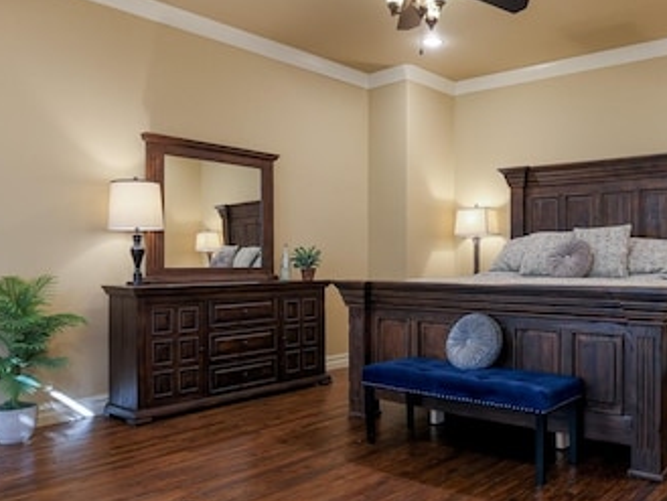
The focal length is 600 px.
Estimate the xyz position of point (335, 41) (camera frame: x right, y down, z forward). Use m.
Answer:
(0.06, -1.75, 5.19)

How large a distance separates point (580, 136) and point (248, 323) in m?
3.28

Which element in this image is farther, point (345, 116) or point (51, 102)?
point (345, 116)

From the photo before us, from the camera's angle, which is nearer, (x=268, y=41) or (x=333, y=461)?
(x=333, y=461)

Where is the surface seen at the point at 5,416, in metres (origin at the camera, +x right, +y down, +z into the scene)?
(-1.77, 0.94, 3.81)

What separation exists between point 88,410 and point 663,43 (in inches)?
202

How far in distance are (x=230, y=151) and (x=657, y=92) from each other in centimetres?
355

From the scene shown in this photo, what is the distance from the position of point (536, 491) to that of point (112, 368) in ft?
9.92

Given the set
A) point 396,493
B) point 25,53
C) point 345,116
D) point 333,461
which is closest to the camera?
point 396,493

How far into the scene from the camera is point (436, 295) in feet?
11.4

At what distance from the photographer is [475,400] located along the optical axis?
9.28 feet

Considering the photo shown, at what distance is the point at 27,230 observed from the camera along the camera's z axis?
165 inches

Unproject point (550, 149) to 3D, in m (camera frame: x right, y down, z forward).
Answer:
(2.04, -0.96, 5.39)

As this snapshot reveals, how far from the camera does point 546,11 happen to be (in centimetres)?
421

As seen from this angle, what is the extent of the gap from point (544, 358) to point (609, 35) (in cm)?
304

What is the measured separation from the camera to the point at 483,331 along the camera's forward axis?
122 inches

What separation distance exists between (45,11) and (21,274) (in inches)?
65.2

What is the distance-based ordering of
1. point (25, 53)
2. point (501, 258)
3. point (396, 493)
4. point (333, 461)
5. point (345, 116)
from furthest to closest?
point (345, 116)
point (501, 258)
point (25, 53)
point (333, 461)
point (396, 493)

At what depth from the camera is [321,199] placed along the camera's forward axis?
18.8 feet

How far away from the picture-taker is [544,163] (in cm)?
545

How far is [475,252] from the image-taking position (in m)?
5.88

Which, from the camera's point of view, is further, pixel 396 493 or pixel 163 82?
pixel 163 82

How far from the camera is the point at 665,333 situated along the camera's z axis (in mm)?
2553
